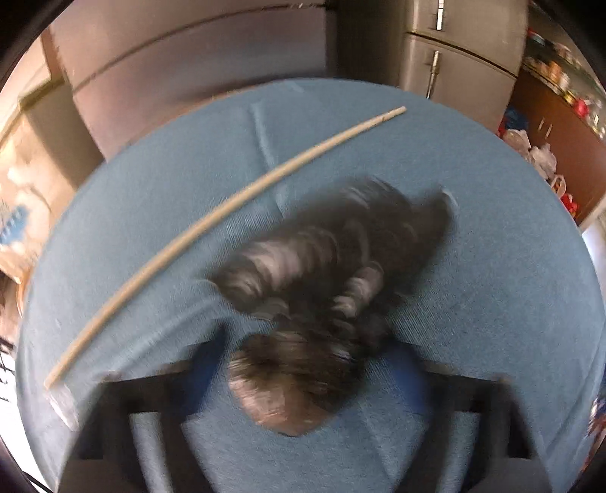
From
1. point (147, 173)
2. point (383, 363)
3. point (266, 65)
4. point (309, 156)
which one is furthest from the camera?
point (266, 65)

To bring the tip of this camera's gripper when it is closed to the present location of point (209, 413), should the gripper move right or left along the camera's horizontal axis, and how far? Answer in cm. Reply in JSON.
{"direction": "left", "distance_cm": 5.2}

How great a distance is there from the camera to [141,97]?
0.307 m

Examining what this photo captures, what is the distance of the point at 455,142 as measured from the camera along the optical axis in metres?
0.224

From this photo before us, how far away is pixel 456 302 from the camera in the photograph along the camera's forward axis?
0.128 metres

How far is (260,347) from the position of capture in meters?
0.095

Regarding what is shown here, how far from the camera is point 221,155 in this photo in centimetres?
21.8

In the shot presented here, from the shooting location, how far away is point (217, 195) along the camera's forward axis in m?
0.186

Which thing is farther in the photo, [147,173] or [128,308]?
[147,173]

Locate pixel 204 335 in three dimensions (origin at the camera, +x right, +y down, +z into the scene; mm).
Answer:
(-59, 46, 127)

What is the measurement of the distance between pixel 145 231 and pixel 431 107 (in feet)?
1.418

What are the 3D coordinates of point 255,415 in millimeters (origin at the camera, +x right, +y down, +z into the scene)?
(-21, 69, 84)

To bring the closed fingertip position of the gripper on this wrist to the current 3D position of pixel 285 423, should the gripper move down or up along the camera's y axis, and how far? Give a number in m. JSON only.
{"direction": "down", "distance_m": 0.035}

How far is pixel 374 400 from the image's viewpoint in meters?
0.104

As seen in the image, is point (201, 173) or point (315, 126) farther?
point (315, 126)

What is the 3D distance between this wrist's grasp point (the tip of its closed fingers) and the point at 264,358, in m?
0.043

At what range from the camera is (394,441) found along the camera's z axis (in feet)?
0.297

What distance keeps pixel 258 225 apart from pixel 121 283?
0.127m

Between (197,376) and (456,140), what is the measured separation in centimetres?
35.2

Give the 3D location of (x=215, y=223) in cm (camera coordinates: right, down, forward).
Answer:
(-6.7, -2.8, 16.9)

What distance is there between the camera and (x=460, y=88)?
41.7 centimetres

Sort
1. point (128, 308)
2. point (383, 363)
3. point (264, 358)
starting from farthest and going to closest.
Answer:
point (128, 308) → point (383, 363) → point (264, 358)

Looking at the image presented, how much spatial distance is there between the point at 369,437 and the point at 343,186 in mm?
178

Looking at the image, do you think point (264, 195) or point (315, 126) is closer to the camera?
point (264, 195)

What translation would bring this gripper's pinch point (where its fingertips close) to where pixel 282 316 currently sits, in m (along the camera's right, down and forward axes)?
(-0.008, -0.011, -0.035)

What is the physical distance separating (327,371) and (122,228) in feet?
0.734

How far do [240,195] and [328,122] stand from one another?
151mm
